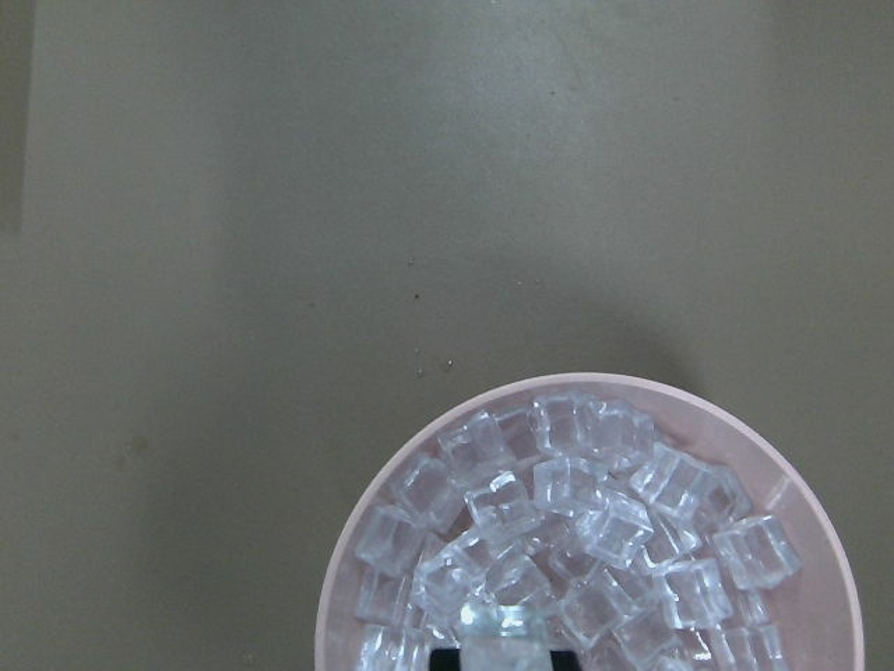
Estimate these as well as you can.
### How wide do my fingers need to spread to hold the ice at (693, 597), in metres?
0.026 m

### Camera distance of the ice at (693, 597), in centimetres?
27.4 cm

